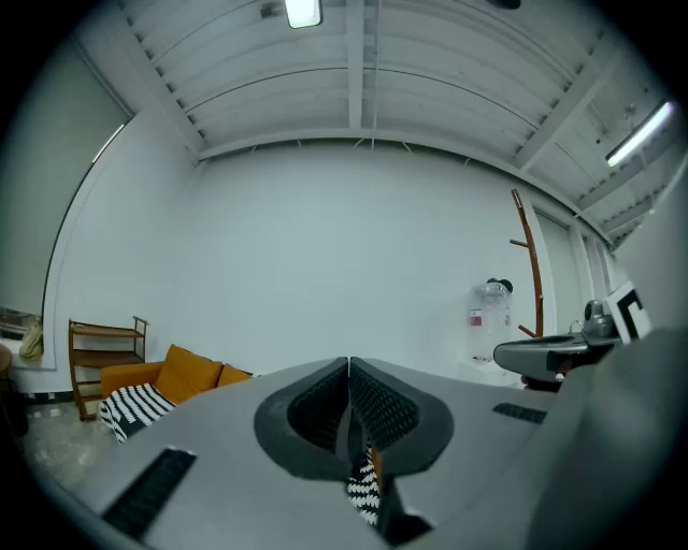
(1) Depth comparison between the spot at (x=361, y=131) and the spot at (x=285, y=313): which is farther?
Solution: the spot at (x=361, y=131)
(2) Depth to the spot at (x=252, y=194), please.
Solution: around 49.3in
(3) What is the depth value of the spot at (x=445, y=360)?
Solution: around 35.6in
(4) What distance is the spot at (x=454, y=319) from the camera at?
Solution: around 38.1in
